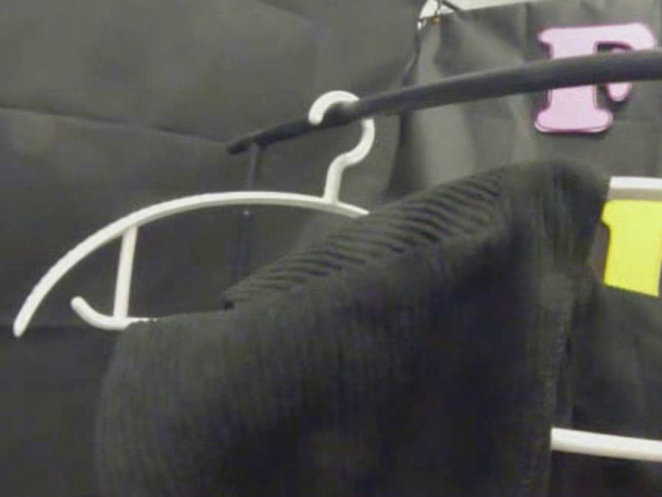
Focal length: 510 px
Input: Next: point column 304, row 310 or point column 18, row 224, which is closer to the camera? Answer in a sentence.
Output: That would be point column 304, row 310.
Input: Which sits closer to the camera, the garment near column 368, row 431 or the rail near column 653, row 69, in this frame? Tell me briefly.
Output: Going with the garment.
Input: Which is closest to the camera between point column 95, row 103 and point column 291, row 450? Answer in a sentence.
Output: The closer one is point column 291, row 450.
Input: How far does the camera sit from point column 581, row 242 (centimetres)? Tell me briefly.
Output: Maybe 12.3 centimetres.
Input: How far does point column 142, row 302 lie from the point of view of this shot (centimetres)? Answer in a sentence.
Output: Its depth is about 91.8 centimetres.
